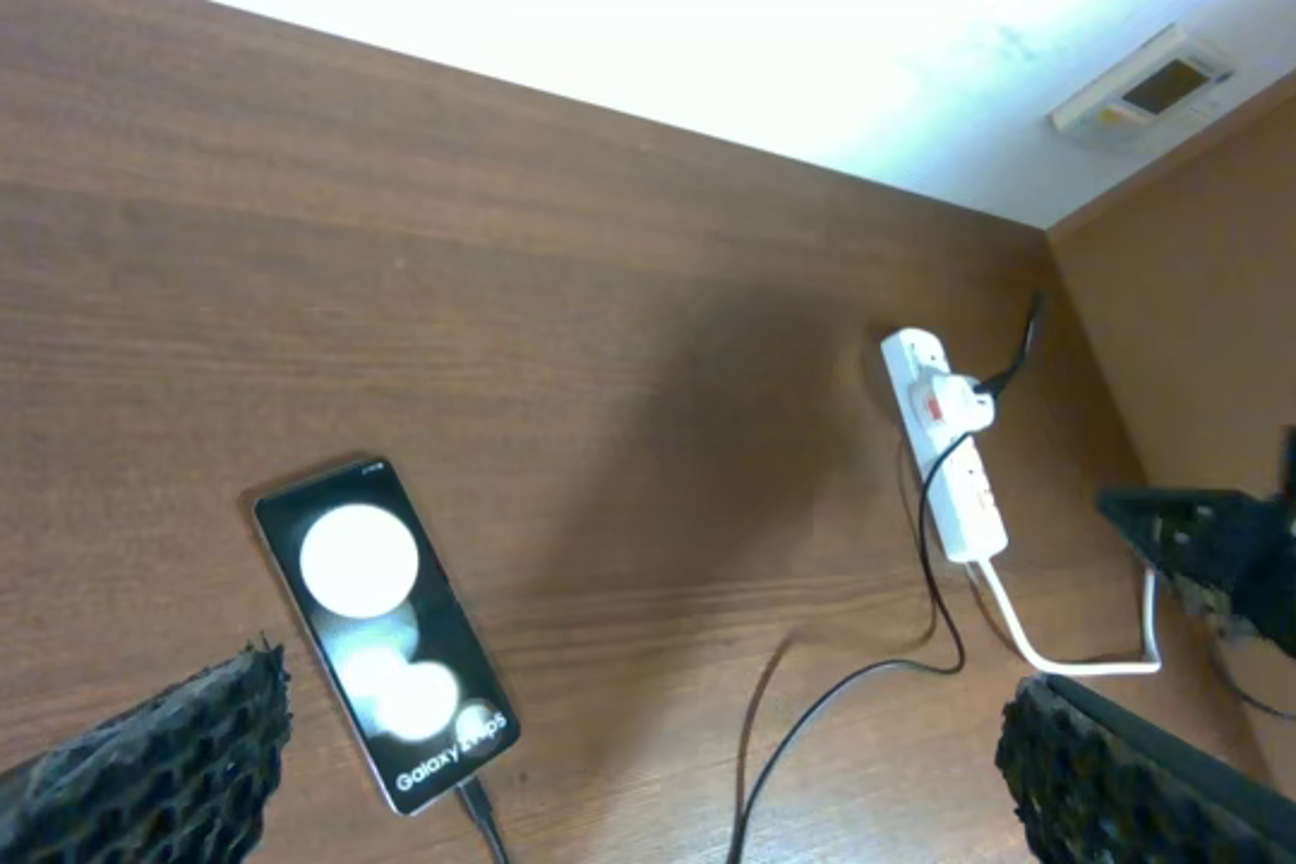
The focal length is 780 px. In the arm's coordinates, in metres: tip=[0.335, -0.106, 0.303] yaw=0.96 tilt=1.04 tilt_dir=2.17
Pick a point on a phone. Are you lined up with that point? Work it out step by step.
Phone: pixel (354, 553)
Where the gripper would land if lowered straight down: (279, 799)
Error right in the picture ≈ 0.009 m
Error up in the picture ≈ 0.111 m
Picture right, in the arm's axes = (cos(yaw), sin(yaw)) = (cos(0.96), sin(0.96)) = (0.574, 0.819)
Picture up, in the arm's axes = (-sin(yaw), cos(yaw)) = (-0.819, 0.574)
Move = error right × picture right + error up × picture up = 0.009 × (0.574, 0.819) + 0.111 × (-0.819, 0.574) = (-0.086, 0.071) m
New position = tip + move = (0.335, -0.106) + (-0.086, 0.071) = (0.249, -0.035) m
Distance to move = √((-0.086)² + 0.071²) = 0.112 m
Lined up (within 0.02 m)? 0.112 ≥ 0.02, so no
